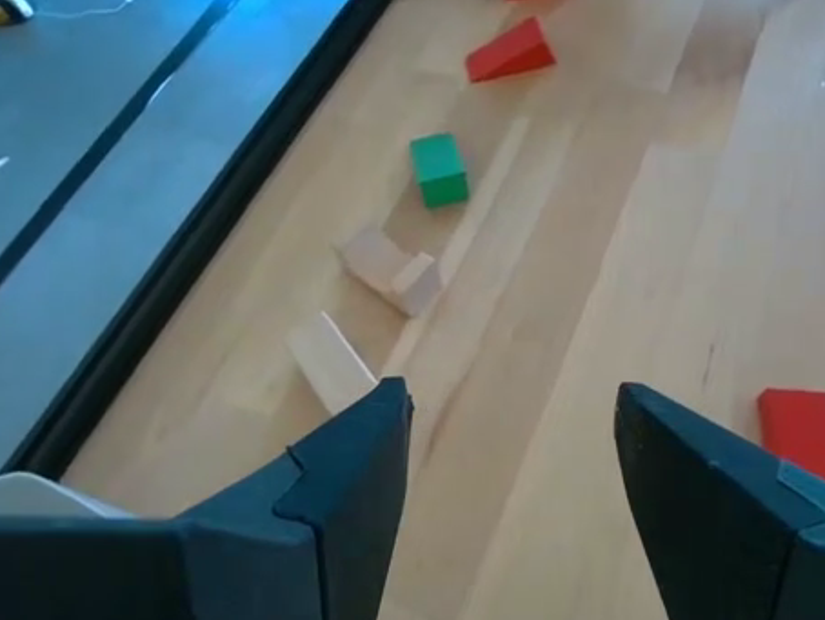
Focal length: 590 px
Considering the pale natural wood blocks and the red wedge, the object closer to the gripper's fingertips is the pale natural wood blocks.
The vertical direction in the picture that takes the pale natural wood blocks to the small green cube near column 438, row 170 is up.
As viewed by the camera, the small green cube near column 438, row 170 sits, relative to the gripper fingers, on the left.
